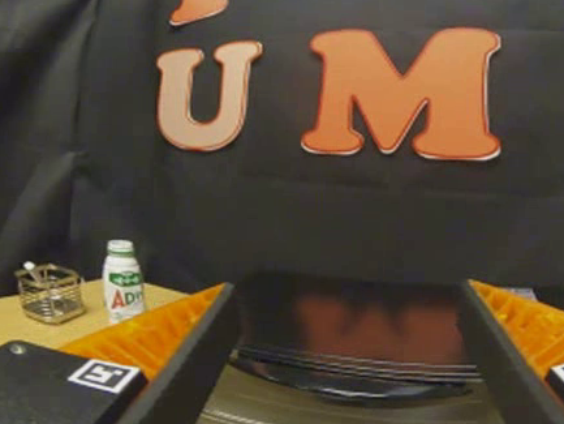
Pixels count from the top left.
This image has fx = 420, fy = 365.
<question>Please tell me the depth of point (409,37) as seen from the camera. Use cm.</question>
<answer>68.5 centimetres from the camera.</answer>
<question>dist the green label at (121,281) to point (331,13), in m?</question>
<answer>About 0.687 metres.</answer>
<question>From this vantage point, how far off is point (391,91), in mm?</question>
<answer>Its depth is about 709 millimetres.</answer>
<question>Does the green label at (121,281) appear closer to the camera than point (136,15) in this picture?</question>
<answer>yes</answer>
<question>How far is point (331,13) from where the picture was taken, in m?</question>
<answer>0.750 metres from the camera.</answer>
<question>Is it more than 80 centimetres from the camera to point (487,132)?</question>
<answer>no</answer>
